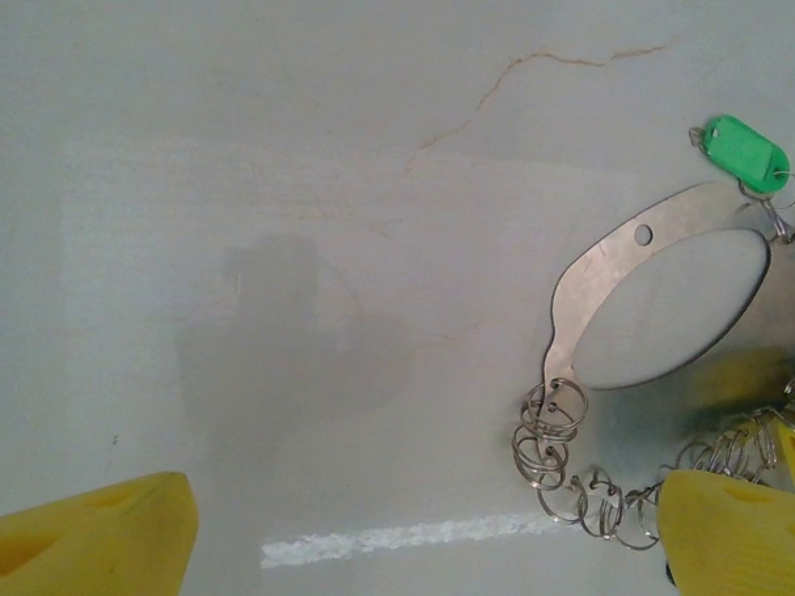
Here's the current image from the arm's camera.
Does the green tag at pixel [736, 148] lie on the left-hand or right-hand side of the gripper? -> right
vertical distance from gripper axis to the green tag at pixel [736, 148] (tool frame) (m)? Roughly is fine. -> 0.04 m up
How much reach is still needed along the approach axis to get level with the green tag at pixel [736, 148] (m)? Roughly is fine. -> 0.17 m
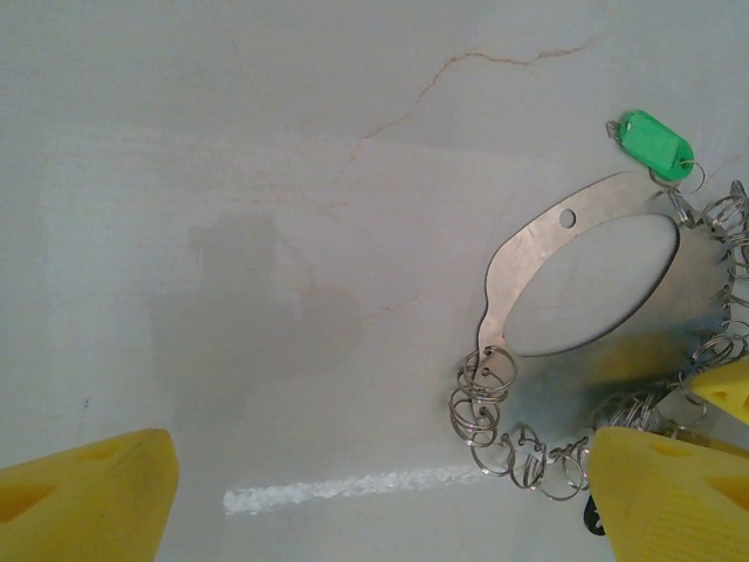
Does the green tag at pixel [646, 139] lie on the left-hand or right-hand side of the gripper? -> right
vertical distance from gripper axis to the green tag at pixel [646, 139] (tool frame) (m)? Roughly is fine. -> 0.04 m up
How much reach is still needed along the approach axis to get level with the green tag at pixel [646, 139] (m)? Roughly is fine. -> 0.17 m
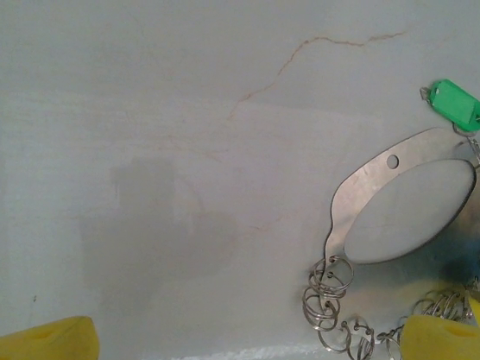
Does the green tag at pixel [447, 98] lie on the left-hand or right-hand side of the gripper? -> right
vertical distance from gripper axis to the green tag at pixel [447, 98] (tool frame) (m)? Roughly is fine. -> 0.04 m up
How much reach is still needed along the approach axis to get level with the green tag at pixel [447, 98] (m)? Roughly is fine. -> 0.16 m
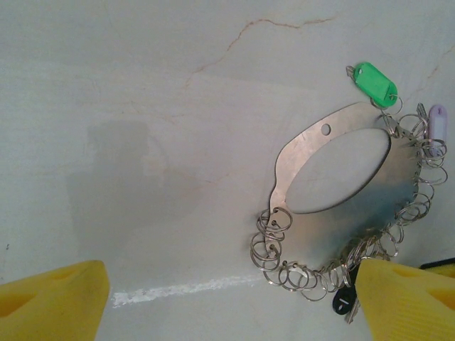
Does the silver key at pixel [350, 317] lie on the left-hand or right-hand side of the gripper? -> right
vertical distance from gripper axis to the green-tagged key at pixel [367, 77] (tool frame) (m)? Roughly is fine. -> 0.04 m up
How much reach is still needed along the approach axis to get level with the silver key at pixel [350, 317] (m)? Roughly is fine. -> 0.10 m
